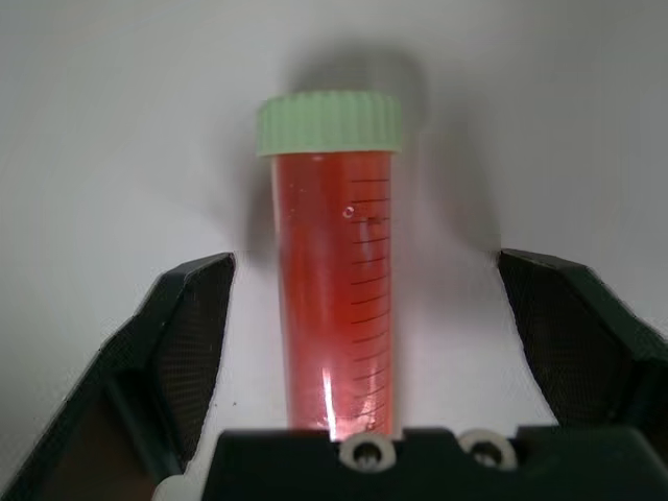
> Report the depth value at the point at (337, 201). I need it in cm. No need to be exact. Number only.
9
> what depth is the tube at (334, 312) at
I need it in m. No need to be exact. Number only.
0.09
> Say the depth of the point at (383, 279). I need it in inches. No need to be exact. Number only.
4
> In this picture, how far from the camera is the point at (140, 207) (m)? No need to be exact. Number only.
0.12
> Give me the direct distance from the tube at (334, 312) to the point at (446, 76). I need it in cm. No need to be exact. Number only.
6
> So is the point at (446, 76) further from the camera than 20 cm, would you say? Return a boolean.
False
